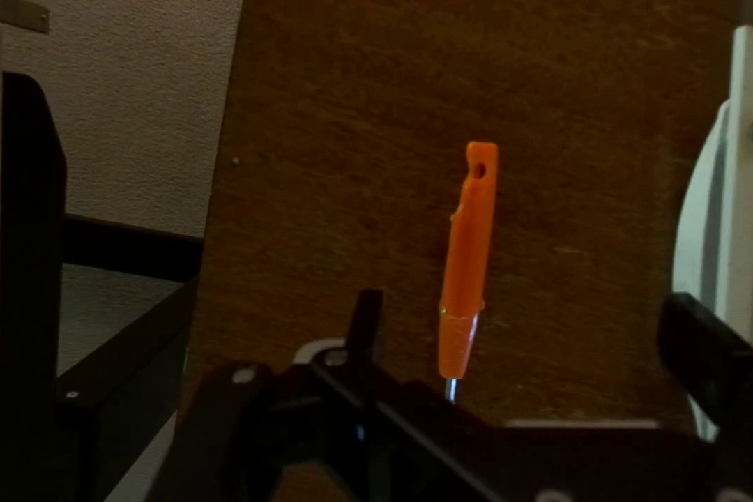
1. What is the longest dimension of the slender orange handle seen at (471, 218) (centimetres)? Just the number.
10.6
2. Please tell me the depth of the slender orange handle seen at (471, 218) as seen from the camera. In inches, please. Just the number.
8.5
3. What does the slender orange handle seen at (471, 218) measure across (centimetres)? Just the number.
1.7
